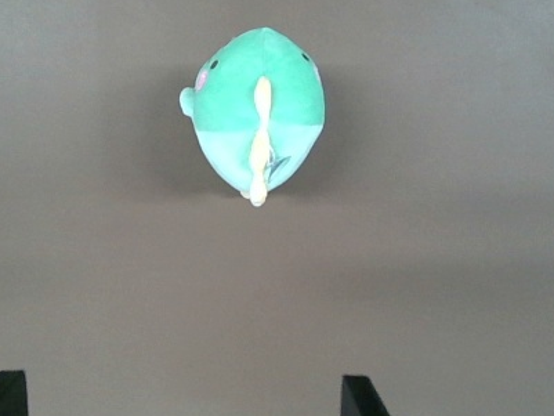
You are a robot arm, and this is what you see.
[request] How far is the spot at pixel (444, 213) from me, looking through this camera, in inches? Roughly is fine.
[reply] 24 inches.
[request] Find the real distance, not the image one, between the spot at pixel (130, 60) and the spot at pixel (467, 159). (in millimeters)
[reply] About 372 millimeters.
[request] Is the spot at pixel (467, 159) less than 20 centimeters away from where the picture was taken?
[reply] No.
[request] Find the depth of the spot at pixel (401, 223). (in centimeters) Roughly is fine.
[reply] I'd estimate 60 centimeters.
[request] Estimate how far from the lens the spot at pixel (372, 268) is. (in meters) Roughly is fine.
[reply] Roughly 0.61 meters.
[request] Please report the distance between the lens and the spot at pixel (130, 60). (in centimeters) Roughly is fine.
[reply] Approximately 54 centimeters.
